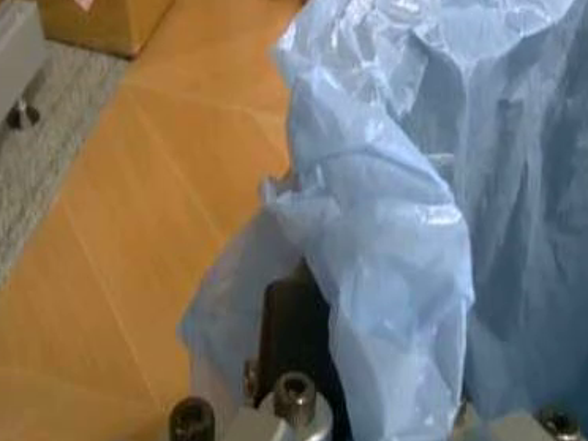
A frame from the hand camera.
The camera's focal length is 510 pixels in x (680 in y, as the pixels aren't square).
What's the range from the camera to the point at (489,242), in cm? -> Roughly 18.0 centimetres from the viewpoint.
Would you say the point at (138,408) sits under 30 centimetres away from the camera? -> no
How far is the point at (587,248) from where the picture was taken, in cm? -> Somewhere near 18.4 centimetres.
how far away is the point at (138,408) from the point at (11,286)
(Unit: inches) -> About 7.3 inches.
